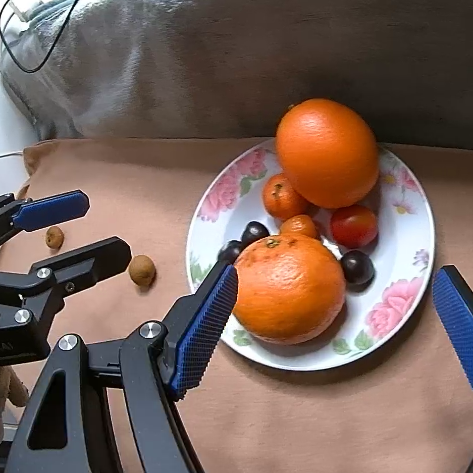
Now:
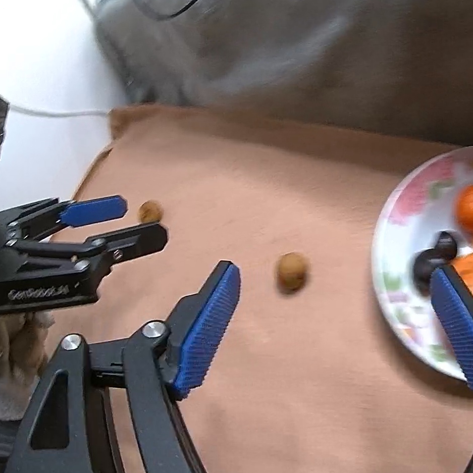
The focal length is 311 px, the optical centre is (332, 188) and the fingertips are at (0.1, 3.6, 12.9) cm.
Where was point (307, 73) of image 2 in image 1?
[131, 99]
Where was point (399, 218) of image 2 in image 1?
[210, 214]
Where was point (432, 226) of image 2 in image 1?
[245, 218]
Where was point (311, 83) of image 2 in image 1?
[136, 107]
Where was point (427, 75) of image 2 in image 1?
[211, 80]
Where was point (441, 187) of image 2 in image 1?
[251, 180]
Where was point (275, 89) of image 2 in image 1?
[118, 115]
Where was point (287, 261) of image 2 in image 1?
[135, 263]
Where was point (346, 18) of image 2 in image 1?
[138, 49]
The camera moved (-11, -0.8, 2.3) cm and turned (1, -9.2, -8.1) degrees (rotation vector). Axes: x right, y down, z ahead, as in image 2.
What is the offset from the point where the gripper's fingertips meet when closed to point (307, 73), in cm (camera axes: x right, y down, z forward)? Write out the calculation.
Match in image 1: (131, 99)
Lens distortion: too large to triangulate
Depth by eye: about 23.5 cm
Right of the camera: about -1.9 cm
Down from the camera: about -9.1 cm
From the fingertips = (right, down, depth) - fingertips = (-1.9, -9.1, 23.5) - (0.1, 3.6, 12.9) = (-2.0, -12.7, 10.6) cm
If I closed now, would that point be between the fingertips? no
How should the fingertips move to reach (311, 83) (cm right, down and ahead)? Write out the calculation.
Match in image 1: (136, 107)
Lens distortion: too large to triangulate
Depth by eye: about 24.3 cm
Right of the camera: about -1.7 cm
Down from the camera: about -8.6 cm
From the fingertips = (right, down, depth) - fingertips = (-1.7, -8.6, 24.3) - (0.1, 3.6, 12.9) = (-1.8, -12.2, 11.4) cm
If I closed now, would that point be between the fingertips? no
